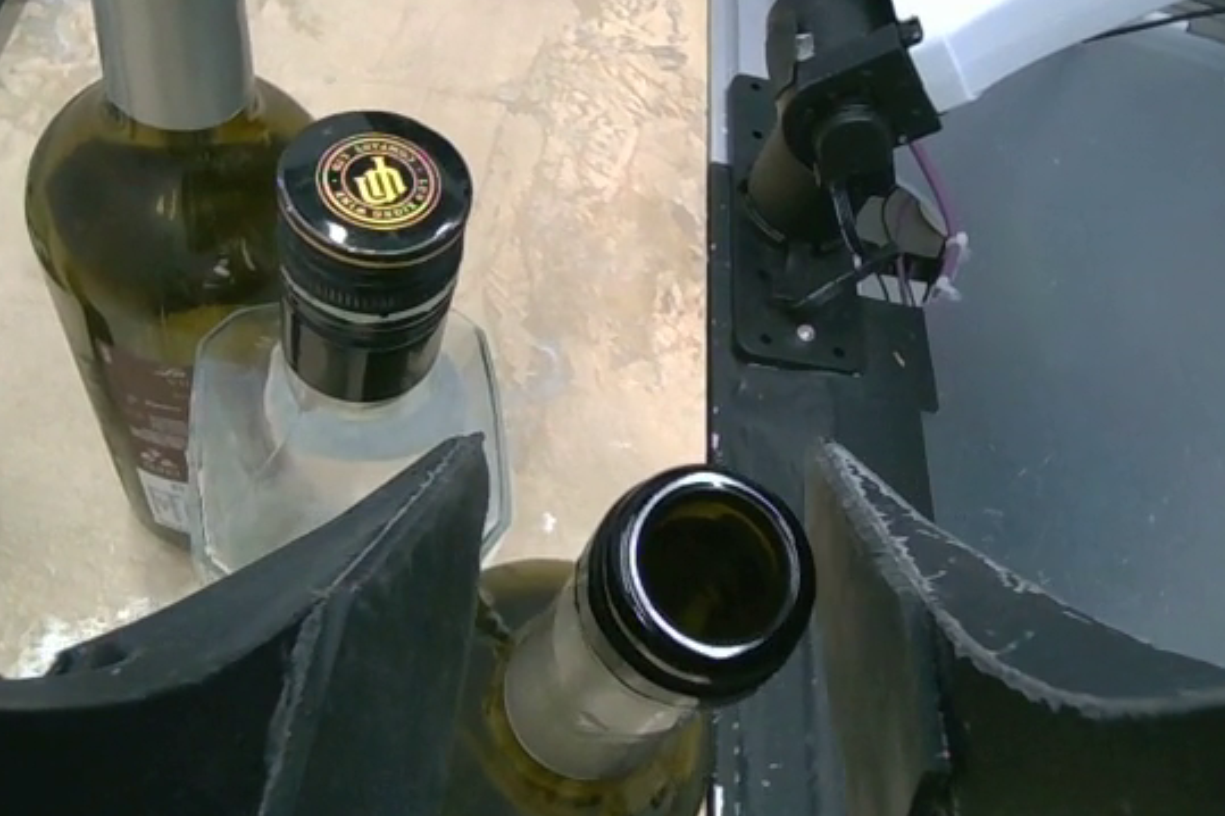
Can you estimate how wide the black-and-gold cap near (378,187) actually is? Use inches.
~1.1 in.
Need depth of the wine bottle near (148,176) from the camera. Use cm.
~21.3 cm.
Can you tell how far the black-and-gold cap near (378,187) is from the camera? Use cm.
~14.8 cm.
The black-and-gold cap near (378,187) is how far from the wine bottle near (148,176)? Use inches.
~3.9 in.
